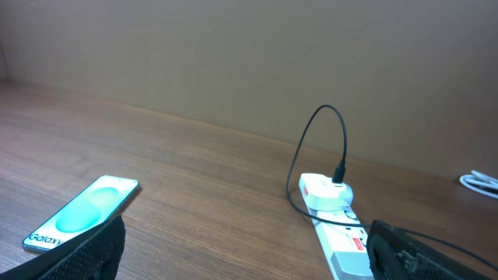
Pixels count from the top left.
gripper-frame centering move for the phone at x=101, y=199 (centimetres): left 20.8; down 15.5
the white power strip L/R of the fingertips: right
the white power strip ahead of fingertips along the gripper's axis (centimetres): 21.8
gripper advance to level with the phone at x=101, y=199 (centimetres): 21.6
